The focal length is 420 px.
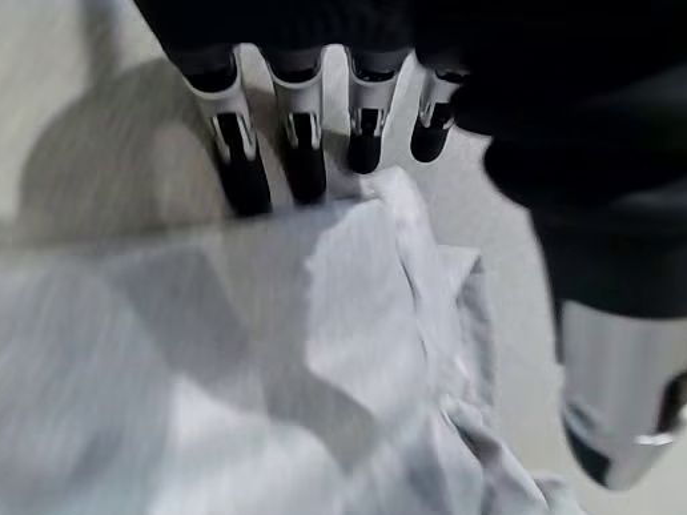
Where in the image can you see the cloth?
(325, 421)

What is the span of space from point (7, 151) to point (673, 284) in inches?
5.67

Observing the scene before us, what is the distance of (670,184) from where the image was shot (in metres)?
0.054

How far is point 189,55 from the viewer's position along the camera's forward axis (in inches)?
3.62

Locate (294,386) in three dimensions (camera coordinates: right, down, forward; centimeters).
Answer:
(-1.8, 4.7, 15.4)

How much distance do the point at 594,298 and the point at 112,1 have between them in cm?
14.3

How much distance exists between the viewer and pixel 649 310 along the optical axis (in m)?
0.066

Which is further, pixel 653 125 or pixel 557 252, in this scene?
pixel 557 252

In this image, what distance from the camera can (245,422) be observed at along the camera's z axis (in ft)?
0.452

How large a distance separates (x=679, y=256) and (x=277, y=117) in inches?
5.18

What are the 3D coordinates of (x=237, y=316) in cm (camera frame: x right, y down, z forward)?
(-3.5, 2.0, 14.2)

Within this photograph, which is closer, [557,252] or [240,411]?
[557,252]

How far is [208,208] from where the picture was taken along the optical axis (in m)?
0.140

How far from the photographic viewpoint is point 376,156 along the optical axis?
169 mm

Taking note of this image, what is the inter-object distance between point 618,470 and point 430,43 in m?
0.095

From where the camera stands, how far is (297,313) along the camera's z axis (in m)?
0.156

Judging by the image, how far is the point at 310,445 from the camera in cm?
15.2

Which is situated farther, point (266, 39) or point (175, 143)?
point (175, 143)
